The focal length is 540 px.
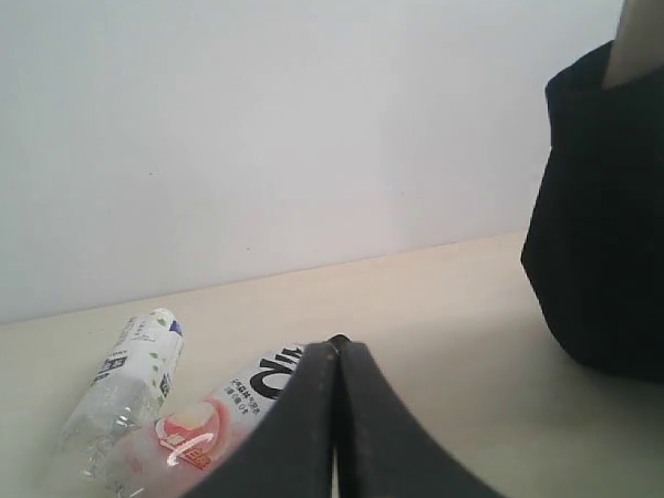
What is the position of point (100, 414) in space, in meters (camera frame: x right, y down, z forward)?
(-0.166, 0.118, 0.399)

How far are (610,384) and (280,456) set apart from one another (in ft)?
1.31

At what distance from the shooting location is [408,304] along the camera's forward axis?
1.847 feet

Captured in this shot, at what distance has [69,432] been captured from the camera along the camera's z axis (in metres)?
0.40

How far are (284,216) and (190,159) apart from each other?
0.13 meters

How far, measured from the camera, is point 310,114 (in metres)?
0.61

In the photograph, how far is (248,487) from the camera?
6.7 centimetres

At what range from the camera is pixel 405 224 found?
2.227 ft

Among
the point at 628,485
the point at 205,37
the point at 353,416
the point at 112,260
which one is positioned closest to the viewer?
the point at 353,416

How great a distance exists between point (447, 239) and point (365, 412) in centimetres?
62.4

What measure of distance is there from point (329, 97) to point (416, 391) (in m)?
0.33

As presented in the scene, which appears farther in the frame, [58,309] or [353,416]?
[58,309]

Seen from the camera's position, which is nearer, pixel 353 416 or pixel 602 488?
pixel 353 416

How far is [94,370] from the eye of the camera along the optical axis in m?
0.56

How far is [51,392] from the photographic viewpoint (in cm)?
54.2

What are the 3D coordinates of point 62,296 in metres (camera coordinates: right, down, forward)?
(-0.337, 0.059, 0.692)

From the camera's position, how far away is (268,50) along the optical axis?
572mm

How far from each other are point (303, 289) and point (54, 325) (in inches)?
12.23

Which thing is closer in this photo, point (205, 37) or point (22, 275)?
point (205, 37)

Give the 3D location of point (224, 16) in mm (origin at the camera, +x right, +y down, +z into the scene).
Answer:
(-110, -239, 555)

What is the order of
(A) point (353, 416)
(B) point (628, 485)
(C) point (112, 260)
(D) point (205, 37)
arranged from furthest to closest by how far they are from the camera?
(C) point (112, 260)
(D) point (205, 37)
(B) point (628, 485)
(A) point (353, 416)

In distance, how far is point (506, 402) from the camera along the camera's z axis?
41.2cm

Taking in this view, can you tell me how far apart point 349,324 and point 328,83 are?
0.860ft
